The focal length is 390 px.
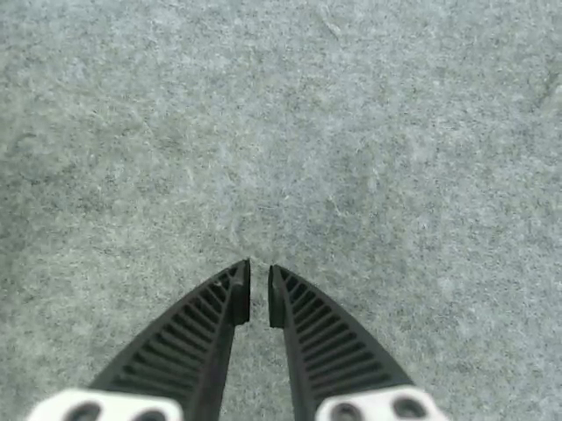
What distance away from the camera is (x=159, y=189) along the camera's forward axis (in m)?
0.213

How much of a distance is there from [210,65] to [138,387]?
0.671 feet

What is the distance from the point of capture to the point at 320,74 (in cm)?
25.4

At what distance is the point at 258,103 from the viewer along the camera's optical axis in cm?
24.0

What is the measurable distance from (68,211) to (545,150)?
0.293m

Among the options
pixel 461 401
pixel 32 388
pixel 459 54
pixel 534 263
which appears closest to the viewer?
pixel 32 388

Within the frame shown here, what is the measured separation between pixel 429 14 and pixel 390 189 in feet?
0.478

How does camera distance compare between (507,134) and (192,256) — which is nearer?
(192,256)

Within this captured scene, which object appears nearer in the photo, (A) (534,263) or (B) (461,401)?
(B) (461,401)

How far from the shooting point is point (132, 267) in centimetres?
19.8

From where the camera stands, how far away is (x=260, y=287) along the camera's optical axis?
0.675ft

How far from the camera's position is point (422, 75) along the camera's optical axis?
0.268 metres

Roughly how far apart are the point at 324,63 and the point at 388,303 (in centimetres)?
15.5

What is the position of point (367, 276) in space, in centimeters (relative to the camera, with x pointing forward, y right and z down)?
(21.7, 4.3, 3.6)

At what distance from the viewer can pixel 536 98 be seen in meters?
0.280

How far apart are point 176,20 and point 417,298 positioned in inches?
8.68

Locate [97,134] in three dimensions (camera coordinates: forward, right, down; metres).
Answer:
(0.216, -0.104, -0.042)

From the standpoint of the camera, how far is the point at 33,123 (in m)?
0.212

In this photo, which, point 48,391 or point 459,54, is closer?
point 48,391

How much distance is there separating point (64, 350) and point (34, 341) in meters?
0.014

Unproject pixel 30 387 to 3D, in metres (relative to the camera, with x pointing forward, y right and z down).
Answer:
(0.174, -0.114, 0.078)

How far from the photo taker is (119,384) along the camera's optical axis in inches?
3.23

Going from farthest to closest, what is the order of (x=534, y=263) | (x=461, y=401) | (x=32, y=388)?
(x=534, y=263) > (x=461, y=401) > (x=32, y=388)
